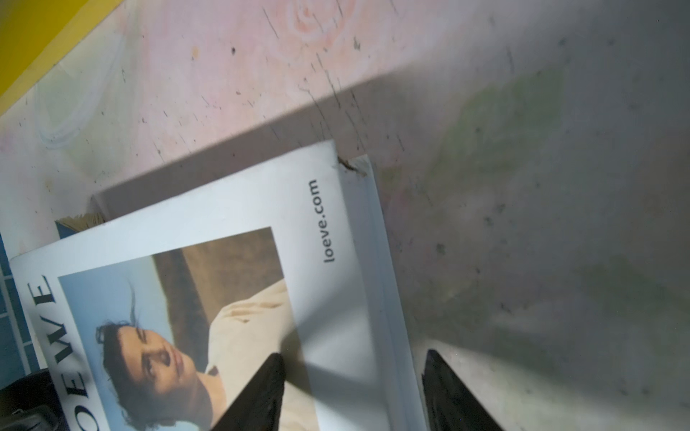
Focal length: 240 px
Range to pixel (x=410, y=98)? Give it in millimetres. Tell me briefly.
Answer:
Close to 96 millimetres.
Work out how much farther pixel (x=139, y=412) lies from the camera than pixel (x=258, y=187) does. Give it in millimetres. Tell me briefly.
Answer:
That's about 54 millimetres.
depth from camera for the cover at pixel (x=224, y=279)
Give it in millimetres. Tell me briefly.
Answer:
About 96 millimetres.
